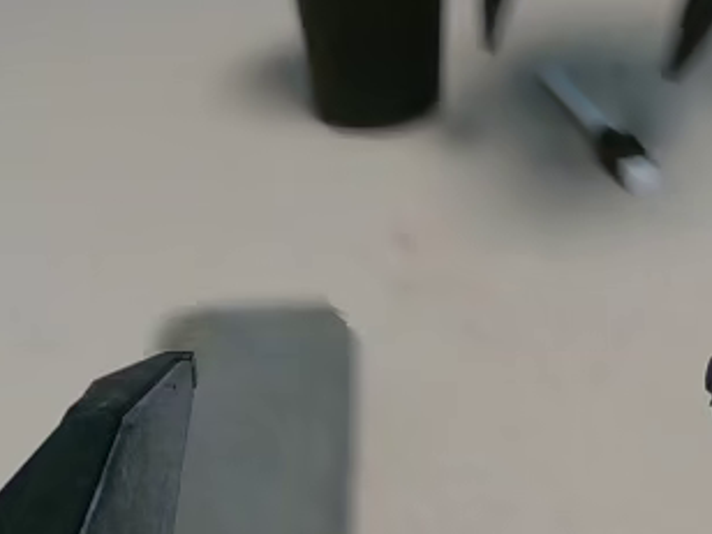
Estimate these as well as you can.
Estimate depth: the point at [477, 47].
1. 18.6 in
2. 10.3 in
1
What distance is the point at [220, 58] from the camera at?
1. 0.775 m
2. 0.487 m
2
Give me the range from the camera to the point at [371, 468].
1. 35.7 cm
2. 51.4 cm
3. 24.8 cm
3
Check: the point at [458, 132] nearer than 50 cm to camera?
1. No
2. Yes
2
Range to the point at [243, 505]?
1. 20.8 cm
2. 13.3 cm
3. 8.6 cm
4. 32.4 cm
1
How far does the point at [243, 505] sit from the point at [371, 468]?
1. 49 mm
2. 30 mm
1
